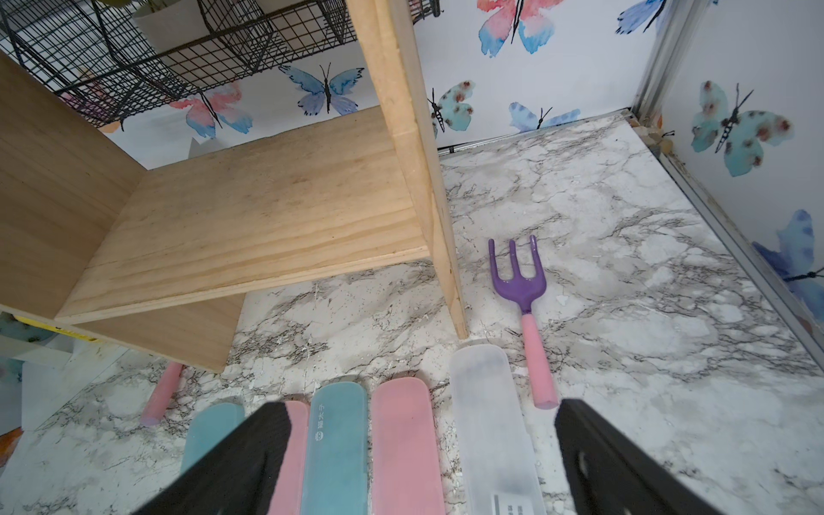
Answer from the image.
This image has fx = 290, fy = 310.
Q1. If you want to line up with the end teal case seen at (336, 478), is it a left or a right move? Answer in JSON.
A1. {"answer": "left"}

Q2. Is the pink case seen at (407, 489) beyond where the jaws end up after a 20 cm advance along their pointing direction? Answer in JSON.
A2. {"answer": false}

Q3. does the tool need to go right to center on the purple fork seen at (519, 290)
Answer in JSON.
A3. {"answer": true}

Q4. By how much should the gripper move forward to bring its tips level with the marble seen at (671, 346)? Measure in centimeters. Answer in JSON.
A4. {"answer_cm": 19.6}

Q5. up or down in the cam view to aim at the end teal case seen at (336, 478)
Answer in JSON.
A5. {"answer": "down"}

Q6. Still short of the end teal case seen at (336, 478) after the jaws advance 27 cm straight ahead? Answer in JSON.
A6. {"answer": false}

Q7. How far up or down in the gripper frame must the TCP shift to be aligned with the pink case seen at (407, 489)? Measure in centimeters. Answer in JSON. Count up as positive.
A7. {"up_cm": -26.6}

